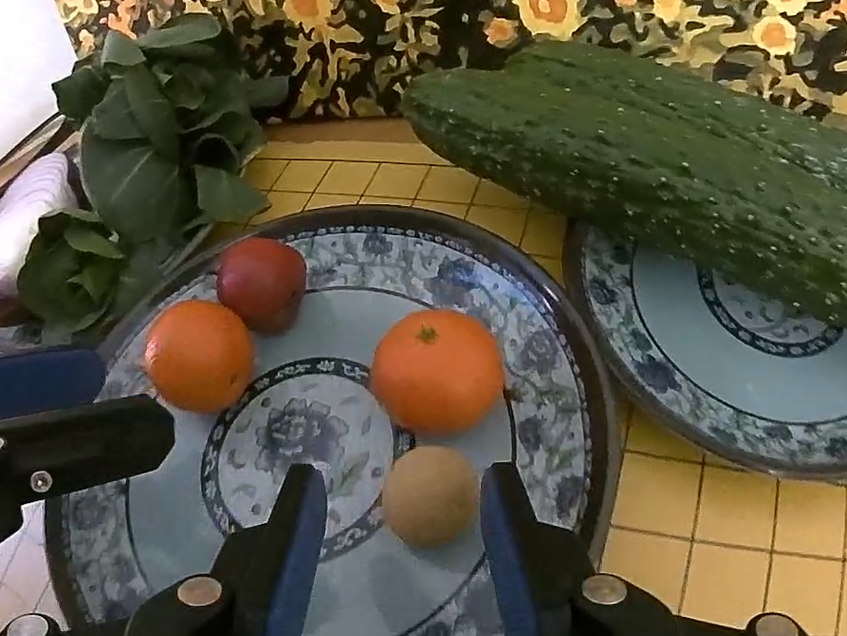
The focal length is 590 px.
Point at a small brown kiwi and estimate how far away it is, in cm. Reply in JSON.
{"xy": [430, 495], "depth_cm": 13.4}
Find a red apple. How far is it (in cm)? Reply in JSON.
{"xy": [261, 284], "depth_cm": 17.9}
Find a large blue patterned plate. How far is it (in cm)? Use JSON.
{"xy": [548, 358], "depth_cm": 16.1}
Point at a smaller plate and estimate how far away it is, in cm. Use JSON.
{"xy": [766, 377], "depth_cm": 15.0}
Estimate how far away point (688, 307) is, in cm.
17.1
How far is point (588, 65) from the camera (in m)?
0.18
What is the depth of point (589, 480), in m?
0.13
